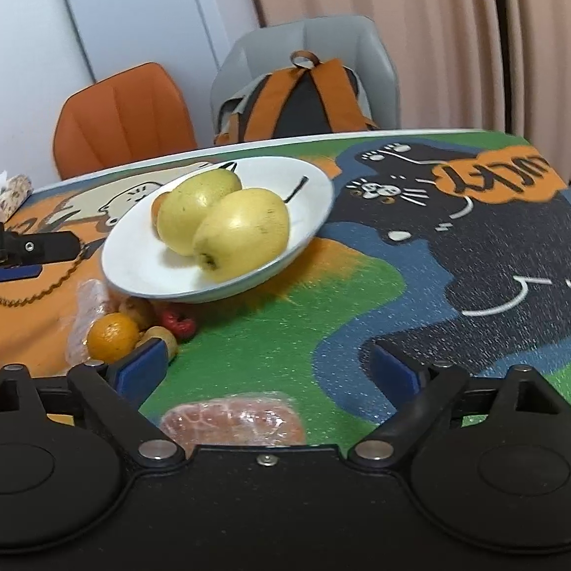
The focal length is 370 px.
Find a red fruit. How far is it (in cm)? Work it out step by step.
Position in the image: (175, 320)
Edges: (163, 309), (194, 335)
Apparent size = √((194 − 163)² + (335 − 309)²) = 40 px
True size ≈ 2.7 cm
Distance from the camera = focal length × true size ÷ apparent size = 370 × 2.7 ÷ 40 = 25.0 cm
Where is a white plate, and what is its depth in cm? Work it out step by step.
Position in the image: (139, 266)
Edges: (104, 273), (333, 189)
Apparent size = √((333 − 104)² + (273 − 189)²) = 244 px
True size ≈ 19.4 cm
Distance from the camera = focal length × true size ÷ apparent size = 370 × 19.4 ÷ 244 = 29.4 cm
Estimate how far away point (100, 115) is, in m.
1.065
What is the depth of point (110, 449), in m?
0.054
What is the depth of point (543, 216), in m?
0.252
